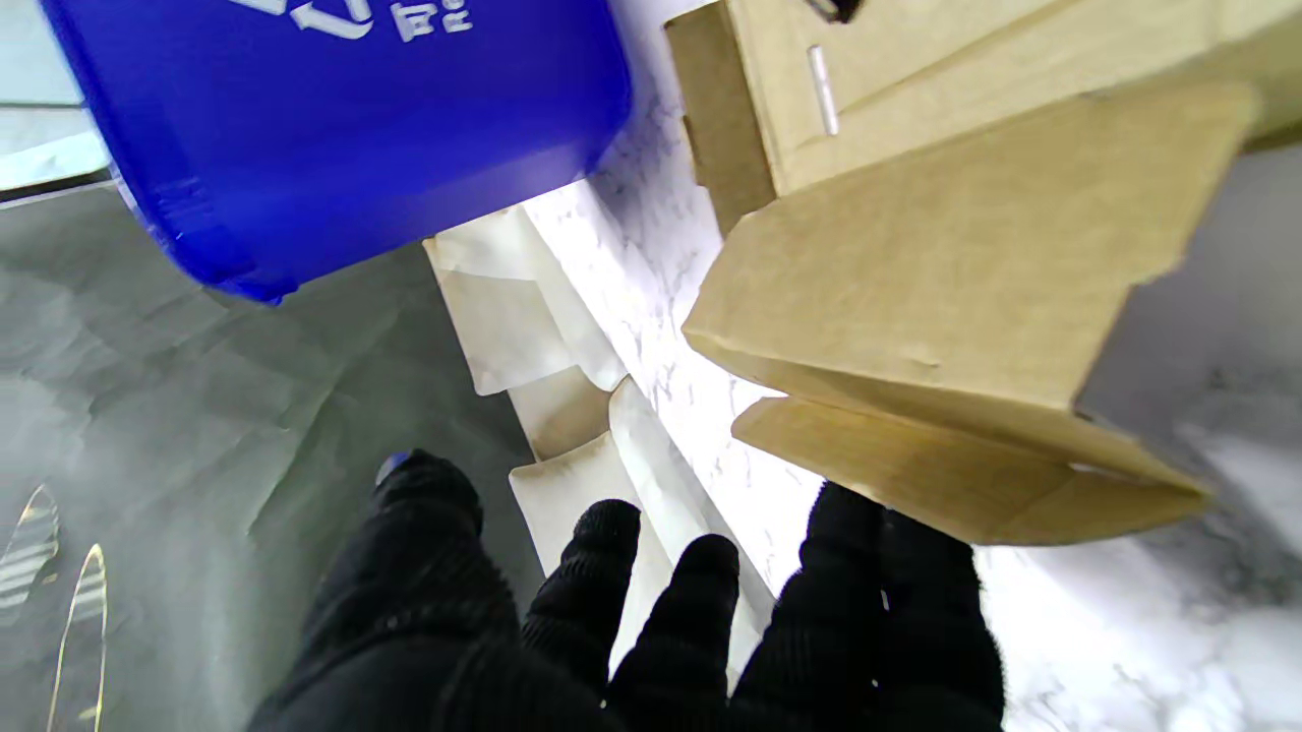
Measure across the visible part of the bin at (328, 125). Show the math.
Real size ≈ 24.5 cm
Edges: (110, 151), (602, 151)
Size in the image = 602 - 110 = 492 px
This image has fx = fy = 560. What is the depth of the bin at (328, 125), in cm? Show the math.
Depth = focal length × real size / size in the image = 560 × 24.5 / 492 = 27.9 cm
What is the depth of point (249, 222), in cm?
25.9
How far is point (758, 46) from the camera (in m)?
0.210
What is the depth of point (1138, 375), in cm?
13.8
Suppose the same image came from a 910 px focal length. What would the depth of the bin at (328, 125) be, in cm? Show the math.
Depth = focal length × real size / size in the image = 910 × 24.5 / 492 = 45.3 cm
